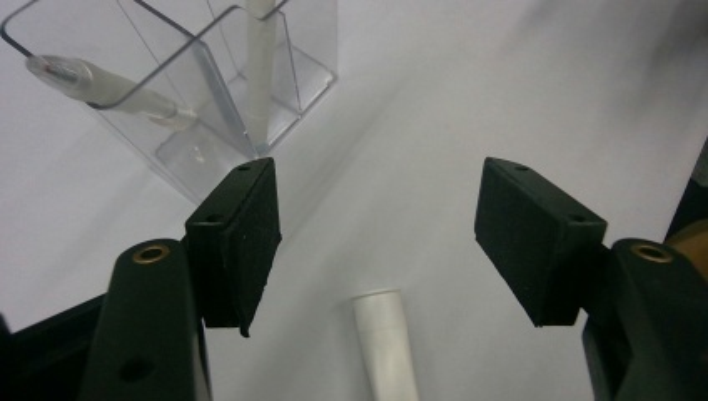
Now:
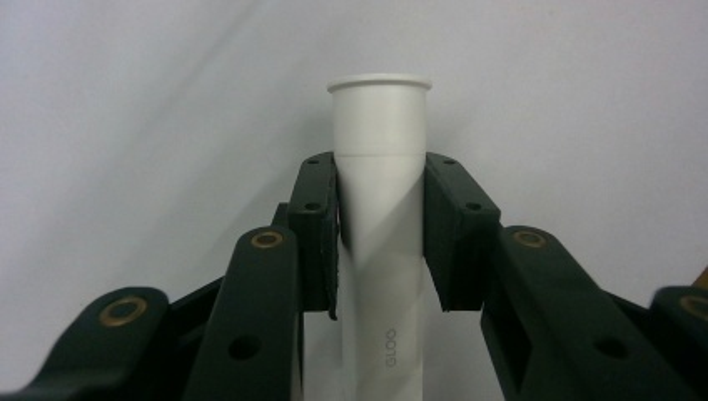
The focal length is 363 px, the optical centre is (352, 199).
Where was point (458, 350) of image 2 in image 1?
out of view
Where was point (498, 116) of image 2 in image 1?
[450, 286]
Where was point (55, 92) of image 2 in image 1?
hidden
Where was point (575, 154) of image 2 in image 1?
[502, 307]
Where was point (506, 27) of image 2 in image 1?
[447, 231]
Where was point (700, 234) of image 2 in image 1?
hidden
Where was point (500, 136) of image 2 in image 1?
[453, 299]
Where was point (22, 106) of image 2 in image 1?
hidden
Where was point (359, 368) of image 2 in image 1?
out of view
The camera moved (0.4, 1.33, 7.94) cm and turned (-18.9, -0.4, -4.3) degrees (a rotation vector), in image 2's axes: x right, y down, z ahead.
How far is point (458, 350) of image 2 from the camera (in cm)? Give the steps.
Same point in image 1: out of view, so can't triangulate
Estimated depth ≈ 11.7 cm
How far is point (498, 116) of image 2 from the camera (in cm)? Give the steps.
Same point in image 1: (450, 286)
Lens distortion: small
With the camera's turn undone = (450, 286) rotated by (18.9, 0.4, 4.3) degrees = (448, 172)
Shift in y = 172 - 116 = 56 px
Pixels from centre = 172 - 199 = -27 px
Depth = (focal length * move down - pixels from centre * move ahead) / shift = (363 * 1.33 - (-27) * 7.94) / 56 = (482.79 - (-214.38)) / 56 = 697.17 / 56 = 12.4 cm
